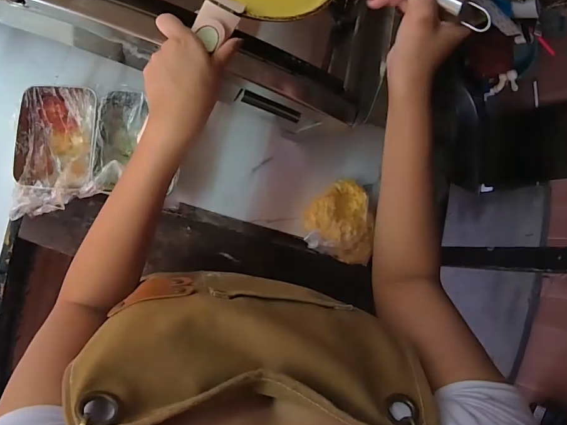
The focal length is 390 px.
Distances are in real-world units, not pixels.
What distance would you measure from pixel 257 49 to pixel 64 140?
275 millimetres

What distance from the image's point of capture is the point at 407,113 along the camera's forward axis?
1.009 feet

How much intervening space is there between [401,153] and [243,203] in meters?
0.281

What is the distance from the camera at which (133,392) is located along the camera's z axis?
19.0 centimetres

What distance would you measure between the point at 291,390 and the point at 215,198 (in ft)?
1.203

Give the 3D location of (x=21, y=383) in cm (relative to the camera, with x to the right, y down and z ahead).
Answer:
(-17.1, 12.7, 20.3)

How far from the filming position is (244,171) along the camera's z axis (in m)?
0.556

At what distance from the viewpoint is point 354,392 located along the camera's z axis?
0.222 m

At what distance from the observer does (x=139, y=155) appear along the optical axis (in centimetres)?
31.3

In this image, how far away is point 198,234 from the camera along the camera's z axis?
1.752ft

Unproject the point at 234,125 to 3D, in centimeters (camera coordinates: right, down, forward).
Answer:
(-7.0, -12.5, 54.5)

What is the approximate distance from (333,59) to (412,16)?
12.54 inches

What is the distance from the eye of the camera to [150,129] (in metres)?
0.318

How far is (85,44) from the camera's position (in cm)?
46.7

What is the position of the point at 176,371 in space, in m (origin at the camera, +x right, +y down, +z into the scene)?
(-0.059, 0.096, 0.210)

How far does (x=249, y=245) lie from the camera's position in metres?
0.562
